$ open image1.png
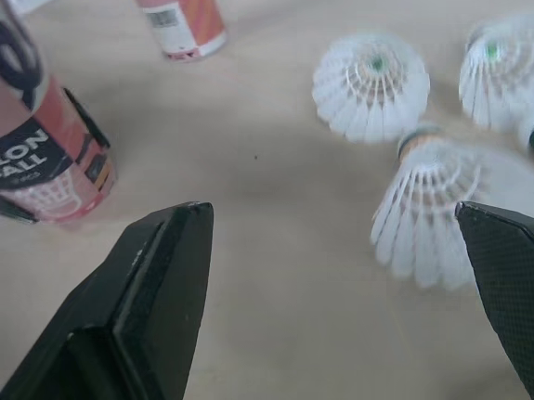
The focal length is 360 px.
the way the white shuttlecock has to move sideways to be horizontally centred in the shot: left.
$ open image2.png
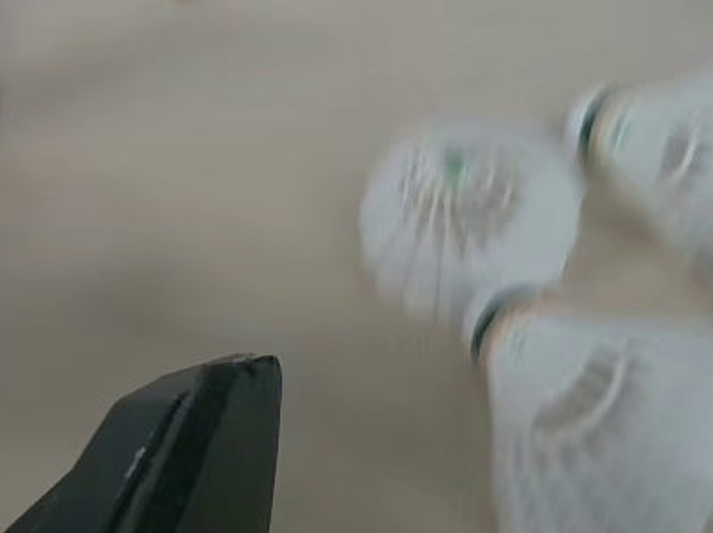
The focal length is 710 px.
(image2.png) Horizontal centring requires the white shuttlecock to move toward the left.
